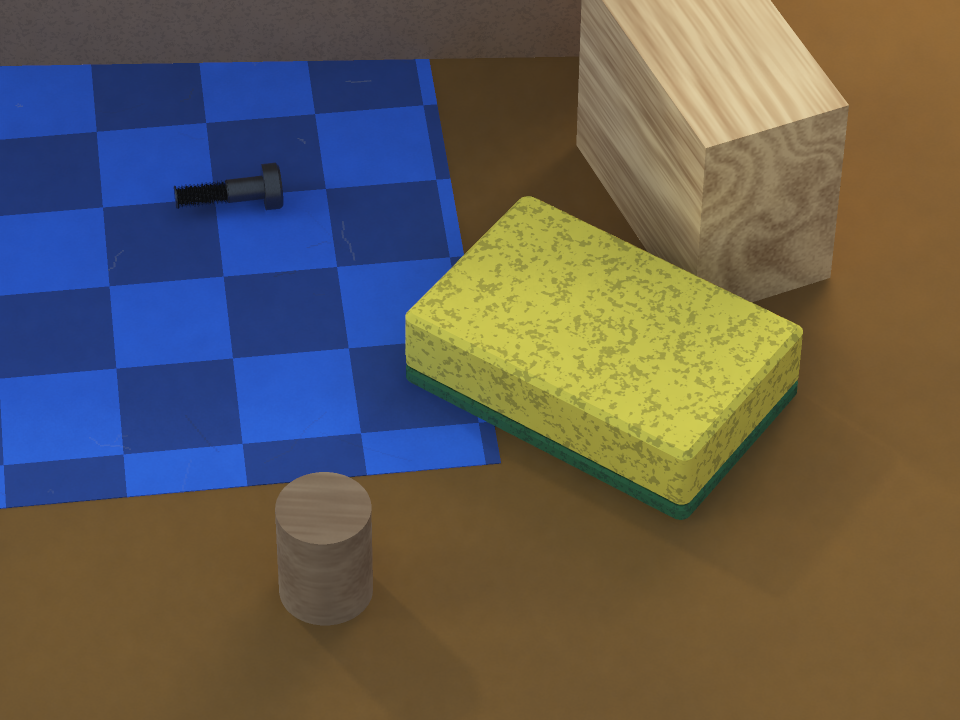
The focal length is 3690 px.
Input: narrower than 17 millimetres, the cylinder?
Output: No.
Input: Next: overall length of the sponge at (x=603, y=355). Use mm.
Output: 109 millimetres.
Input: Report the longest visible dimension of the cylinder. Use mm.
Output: 45 millimetres.
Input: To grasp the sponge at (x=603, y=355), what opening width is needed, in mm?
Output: 73 millimetres.
